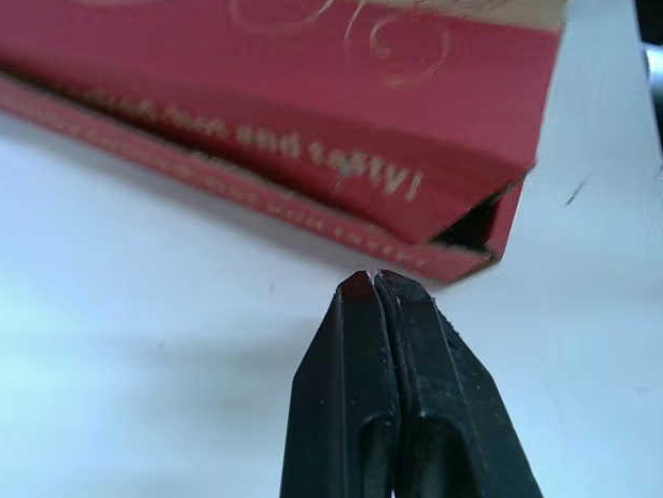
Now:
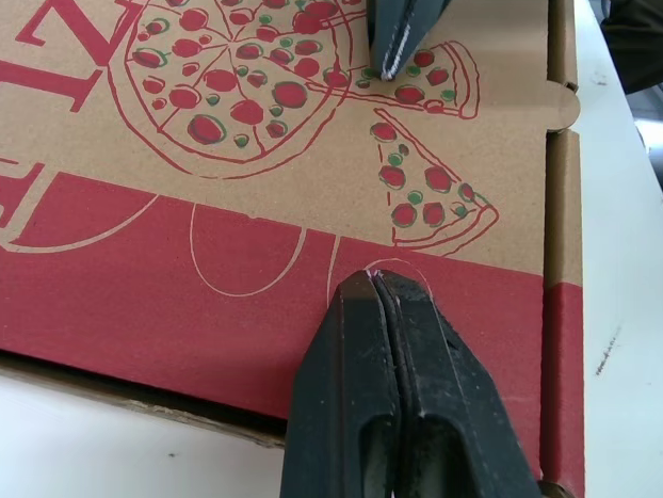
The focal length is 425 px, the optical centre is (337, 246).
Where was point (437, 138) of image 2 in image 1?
out of view
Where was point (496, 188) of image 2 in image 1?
out of view
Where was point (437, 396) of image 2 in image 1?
on the gripper
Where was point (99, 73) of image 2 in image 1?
out of view
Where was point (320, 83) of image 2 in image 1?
out of view
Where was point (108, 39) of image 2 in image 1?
out of view
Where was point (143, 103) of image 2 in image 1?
out of view
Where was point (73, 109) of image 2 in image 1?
out of view
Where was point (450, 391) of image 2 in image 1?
on the gripper
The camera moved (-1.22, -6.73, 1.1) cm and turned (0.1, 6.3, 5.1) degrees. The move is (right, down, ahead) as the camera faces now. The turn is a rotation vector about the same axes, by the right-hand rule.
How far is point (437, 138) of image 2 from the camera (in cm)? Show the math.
Same point in image 1: out of view, so can't triangulate
Depth ~ 12.4 cm
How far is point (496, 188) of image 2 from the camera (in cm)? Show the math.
Same point in image 1: out of view, so can't triangulate
Depth ~ 11.7 cm
